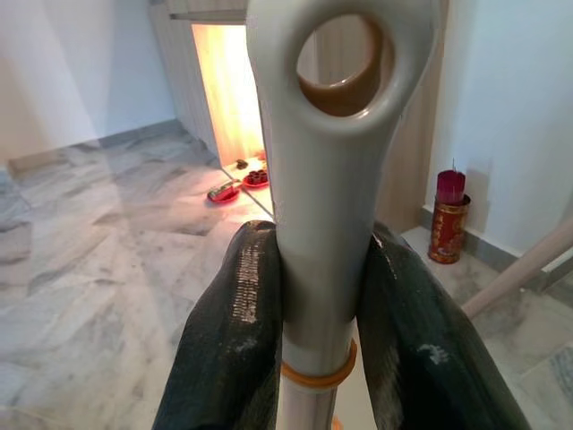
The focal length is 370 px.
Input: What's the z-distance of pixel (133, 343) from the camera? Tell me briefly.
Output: Roughly 0.994 metres.
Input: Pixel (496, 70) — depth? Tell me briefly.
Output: Looks like 0.903 metres.
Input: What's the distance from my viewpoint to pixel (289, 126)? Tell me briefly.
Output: Close to 0.061 metres.
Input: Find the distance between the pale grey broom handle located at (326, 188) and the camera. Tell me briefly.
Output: It's 0.063 metres away.
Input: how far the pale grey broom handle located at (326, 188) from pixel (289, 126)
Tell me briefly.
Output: It comes to 0.012 metres.
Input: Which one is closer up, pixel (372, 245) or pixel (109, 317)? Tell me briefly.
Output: Pixel (372, 245) sits closer.
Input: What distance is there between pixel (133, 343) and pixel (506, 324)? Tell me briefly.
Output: The distance is about 0.989 metres.
